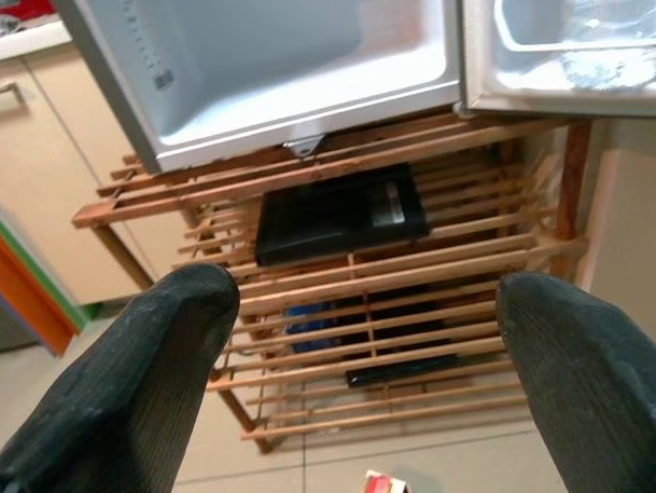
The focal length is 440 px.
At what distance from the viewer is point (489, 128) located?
1.435ft

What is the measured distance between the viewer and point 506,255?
0.577m

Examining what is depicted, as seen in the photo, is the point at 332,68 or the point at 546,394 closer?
the point at 546,394

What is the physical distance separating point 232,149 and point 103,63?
15.9cm

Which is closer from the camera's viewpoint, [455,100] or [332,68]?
[455,100]

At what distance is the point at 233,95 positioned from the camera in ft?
2.004

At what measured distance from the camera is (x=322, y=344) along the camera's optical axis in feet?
2.561

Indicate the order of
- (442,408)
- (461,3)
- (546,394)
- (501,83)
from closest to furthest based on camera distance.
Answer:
(546,394)
(501,83)
(461,3)
(442,408)

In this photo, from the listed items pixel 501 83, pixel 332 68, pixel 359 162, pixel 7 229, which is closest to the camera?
pixel 501 83

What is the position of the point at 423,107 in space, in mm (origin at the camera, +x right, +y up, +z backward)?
(107, 155, -487)

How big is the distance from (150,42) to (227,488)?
0.792m

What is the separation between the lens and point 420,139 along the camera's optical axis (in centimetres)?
46.8

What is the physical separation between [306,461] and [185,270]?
2.843ft

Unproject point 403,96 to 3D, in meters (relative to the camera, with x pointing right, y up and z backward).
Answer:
(0.083, 0.164, -0.479)

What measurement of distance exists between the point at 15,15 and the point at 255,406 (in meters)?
0.952

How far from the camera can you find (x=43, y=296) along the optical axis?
1214 millimetres

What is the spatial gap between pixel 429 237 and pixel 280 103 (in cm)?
26.4

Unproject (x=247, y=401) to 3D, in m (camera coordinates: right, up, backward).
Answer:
(-0.166, -0.320, -0.902)

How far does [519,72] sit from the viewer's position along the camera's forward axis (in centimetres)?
32.9

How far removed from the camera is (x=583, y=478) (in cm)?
7.0

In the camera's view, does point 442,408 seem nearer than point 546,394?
No

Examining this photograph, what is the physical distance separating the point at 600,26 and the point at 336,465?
0.803 m

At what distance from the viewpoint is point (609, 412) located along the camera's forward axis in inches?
2.47
